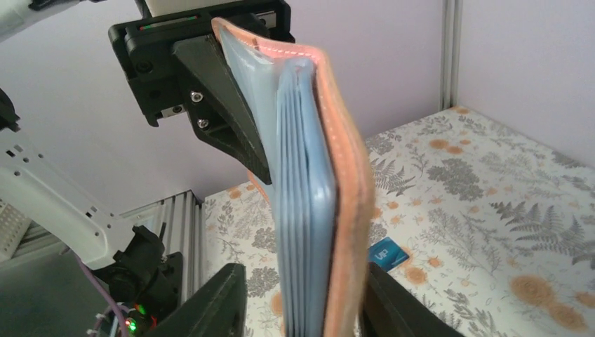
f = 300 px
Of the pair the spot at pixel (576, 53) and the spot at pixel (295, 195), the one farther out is the spot at pixel (576, 53).
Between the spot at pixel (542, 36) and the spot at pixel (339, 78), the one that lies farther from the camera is the spot at pixel (339, 78).
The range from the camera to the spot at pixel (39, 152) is 35.8 centimetres.
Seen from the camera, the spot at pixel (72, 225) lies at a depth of 37.0 centimetres.
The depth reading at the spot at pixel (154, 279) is 46.7 centimetres.
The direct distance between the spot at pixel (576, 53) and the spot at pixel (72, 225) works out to 79.0 centimetres.
